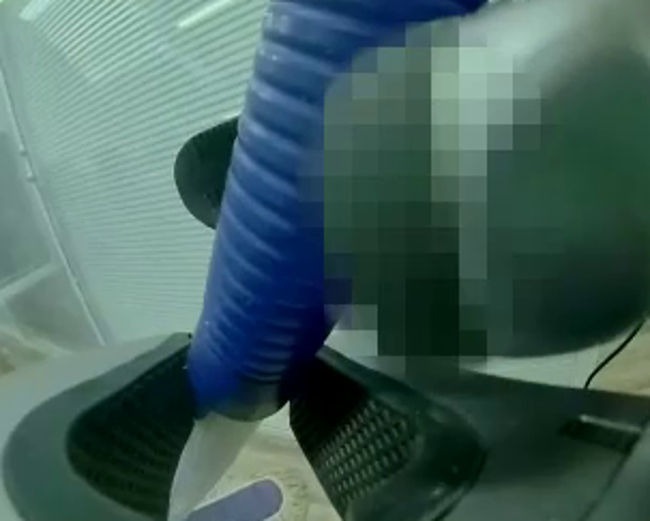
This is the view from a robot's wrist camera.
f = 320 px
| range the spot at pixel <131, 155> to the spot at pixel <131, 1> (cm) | 45 |
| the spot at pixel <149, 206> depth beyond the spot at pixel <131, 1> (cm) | 33 |
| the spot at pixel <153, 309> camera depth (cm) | 112 |
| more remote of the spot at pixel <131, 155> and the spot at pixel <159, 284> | spot at pixel <159, 284> |
